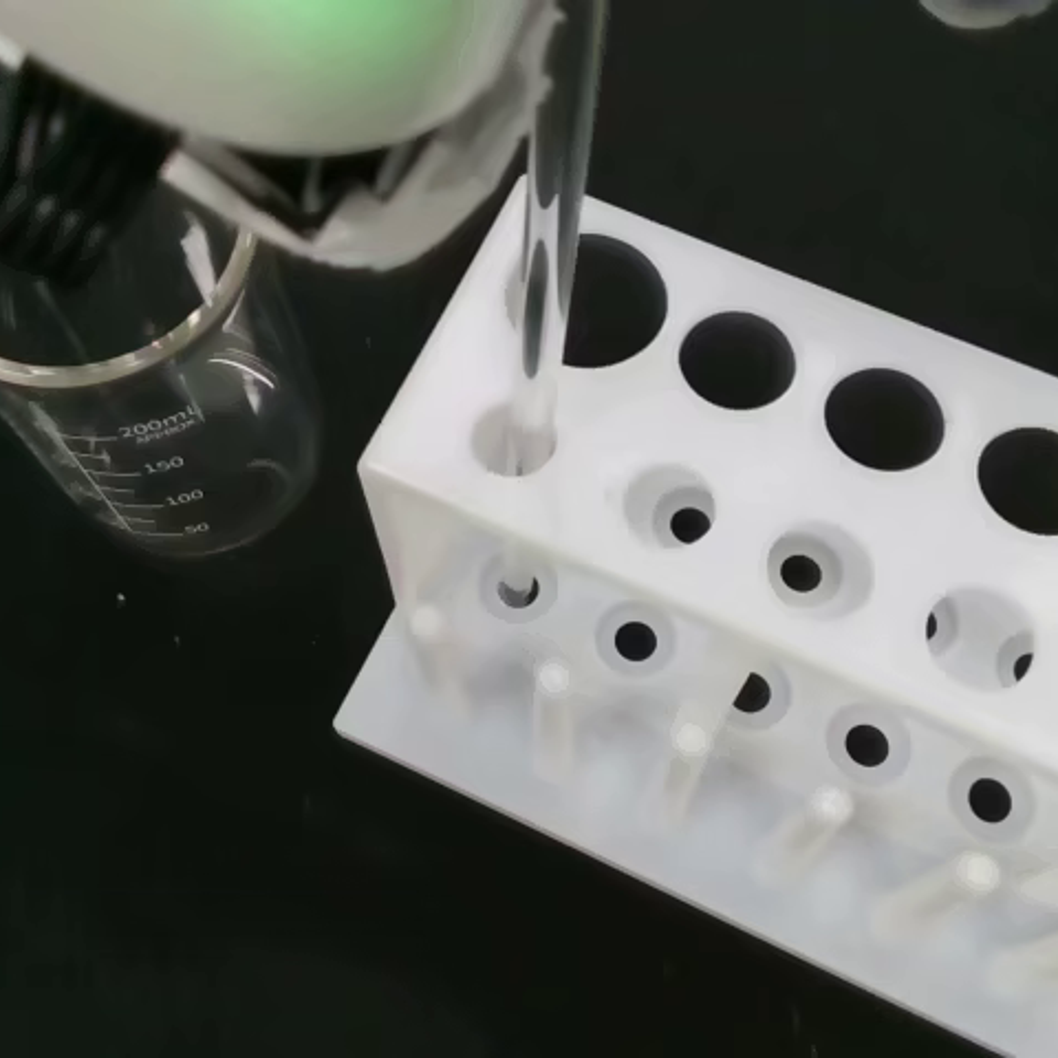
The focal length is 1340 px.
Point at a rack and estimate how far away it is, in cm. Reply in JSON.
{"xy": [854, 662], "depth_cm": 22.4}
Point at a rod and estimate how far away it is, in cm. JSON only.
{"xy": [549, 199], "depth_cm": 18.0}
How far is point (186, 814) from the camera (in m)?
0.303
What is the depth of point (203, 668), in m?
0.316
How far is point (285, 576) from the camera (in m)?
0.324
